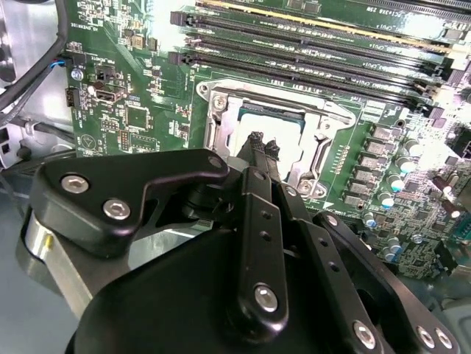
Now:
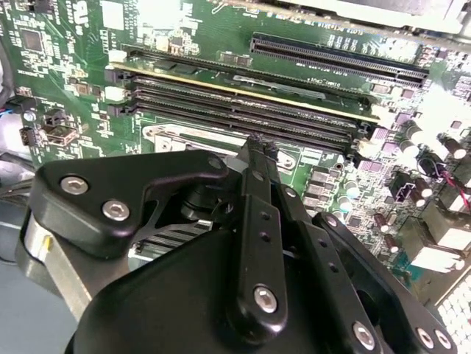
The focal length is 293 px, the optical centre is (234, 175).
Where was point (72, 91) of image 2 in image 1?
[126, 45]
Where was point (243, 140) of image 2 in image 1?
[303, 95]
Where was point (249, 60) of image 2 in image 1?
[317, 6]
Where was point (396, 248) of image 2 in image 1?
[457, 213]
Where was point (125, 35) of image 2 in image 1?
out of view
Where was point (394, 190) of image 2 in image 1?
[458, 148]
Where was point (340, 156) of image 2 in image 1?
[404, 110]
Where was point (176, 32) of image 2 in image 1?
out of view
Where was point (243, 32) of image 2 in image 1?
out of view
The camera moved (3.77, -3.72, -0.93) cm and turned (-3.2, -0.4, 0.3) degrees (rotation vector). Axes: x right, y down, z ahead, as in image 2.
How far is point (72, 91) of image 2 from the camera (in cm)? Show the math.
Match in image 1: (126, 45)
Lens distortion: small
Corrected for the turn = (126, 45) rotated by (3.2, 0.4, -0.3) degrees = (125, 26)
Parallax in y = 26 − 91 = -65 px
Pixels from centre = 26 − 175 = -149 px
Depth = (focal length × move down − pixels from centre × move ahead) / parallax = (293 × (-3.72) − (-149) × (-0.93)) / (-65) = (-1089.96 − 138.57) / (-65) = -1228.53 / (-65) = 18.9 cm
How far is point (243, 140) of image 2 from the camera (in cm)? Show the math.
Match in image 1: (303, 95)
Lens distortion: small
Corrected for the turn = (303, 95) rotated by (3.2, 0.4, -0.3) degrees = (306, 77)
Parallax in x = 306 − 243 = 63 px
Pixels from centre = 306 − 234 = 72 px
Depth = (focal length × move right − pixels from centre × move ahead) / parallax = (293 × 3.77 − 72 × (-0.93)) / 63 = (1104.61 − (-66.96)) / 63 = 1171.57 / 63 = 18.6 cm
